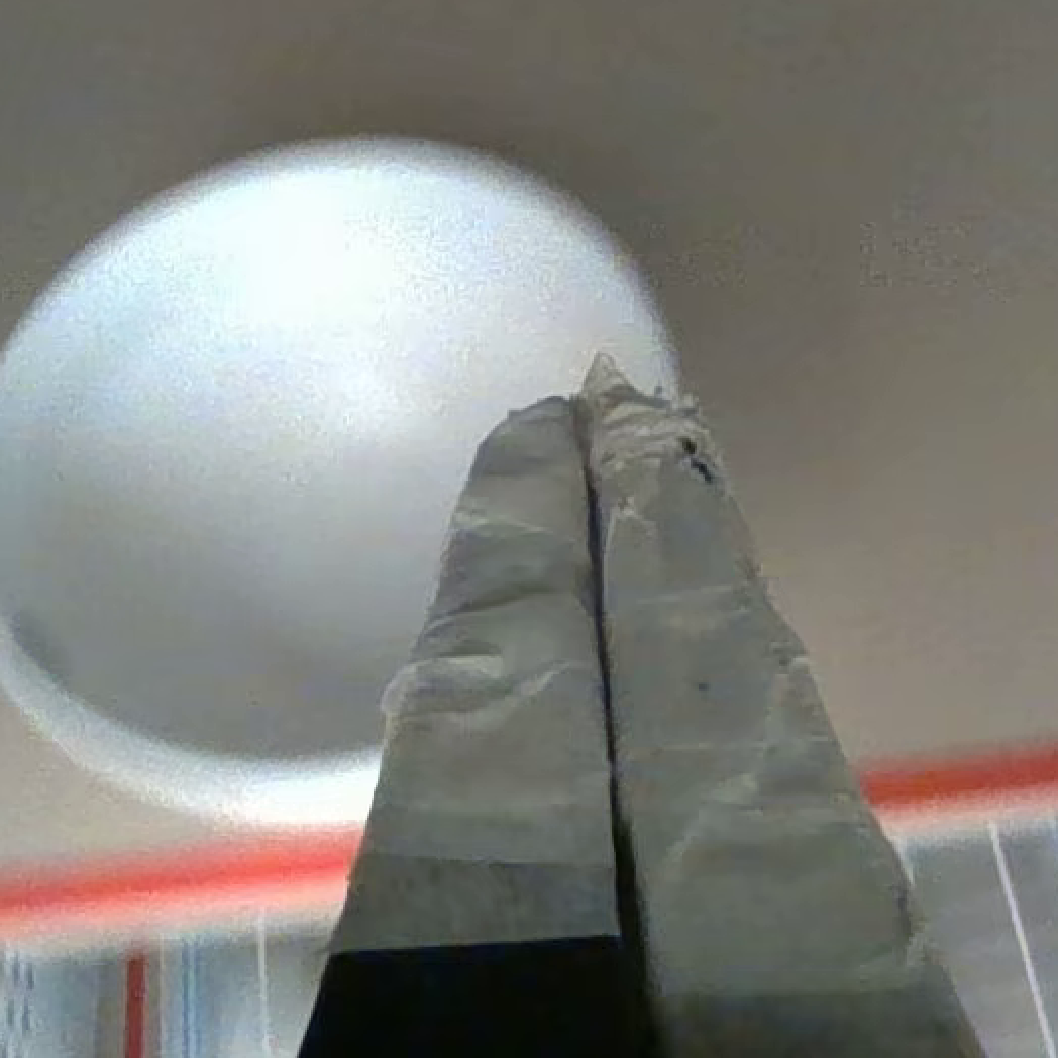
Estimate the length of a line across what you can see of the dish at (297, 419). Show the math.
Real size ≈ 13.0 cm
Opposite edges: (61, 746), (488, 158)
Size in pixels = √((488 − 61)² + (746 − 158)²) = 727 px
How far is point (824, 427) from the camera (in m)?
0.274
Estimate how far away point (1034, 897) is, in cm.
41.1
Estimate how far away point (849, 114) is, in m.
0.316
